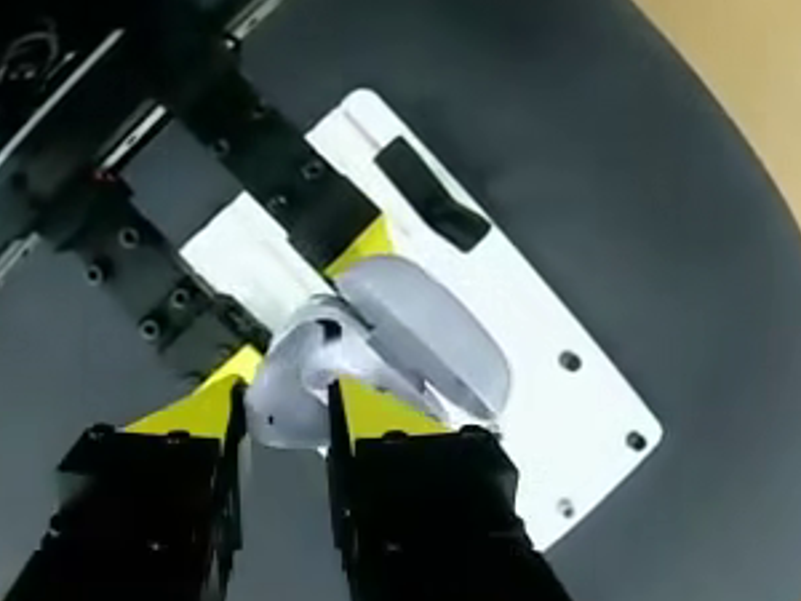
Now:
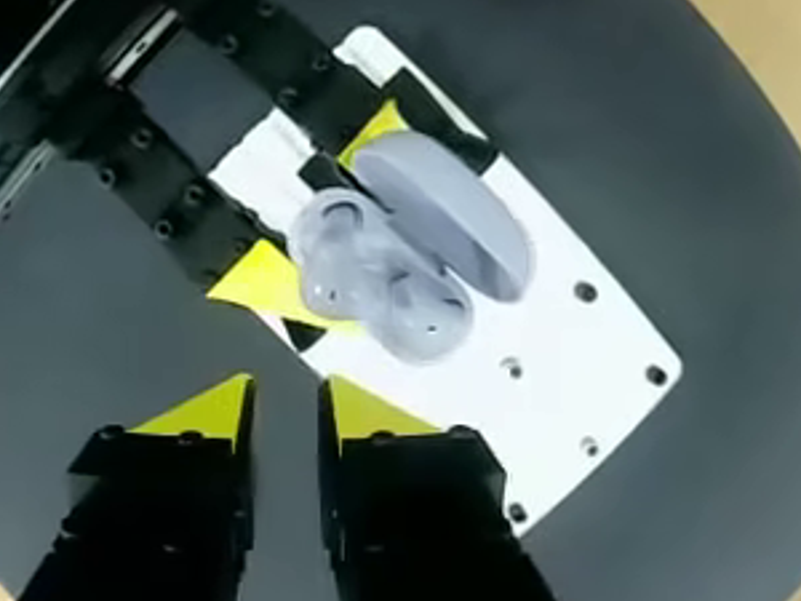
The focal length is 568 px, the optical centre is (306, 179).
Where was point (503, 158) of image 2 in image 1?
[495, 230]
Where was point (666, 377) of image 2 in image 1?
[646, 443]
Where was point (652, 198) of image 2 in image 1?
[641, 268]
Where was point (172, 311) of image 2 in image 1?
[157, 364]
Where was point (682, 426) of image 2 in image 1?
[660, 488]
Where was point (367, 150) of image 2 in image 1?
[350, 273]
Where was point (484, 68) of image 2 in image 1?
[479, 135]
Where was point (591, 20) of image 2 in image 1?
[589, 87]
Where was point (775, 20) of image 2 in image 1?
[772, 69]
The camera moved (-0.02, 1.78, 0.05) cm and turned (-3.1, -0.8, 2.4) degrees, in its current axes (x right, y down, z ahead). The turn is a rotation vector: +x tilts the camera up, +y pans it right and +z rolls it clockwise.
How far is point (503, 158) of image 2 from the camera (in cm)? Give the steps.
In image 1: (495, 230)
Lens distortion: too large to triangulate
Depth by eye ≈ 30.4 cm
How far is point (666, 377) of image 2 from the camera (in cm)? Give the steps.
In image 1: (646, 443)
Lens distortion: too large to triangulate
Depth by eye ≈ 29.1 cm
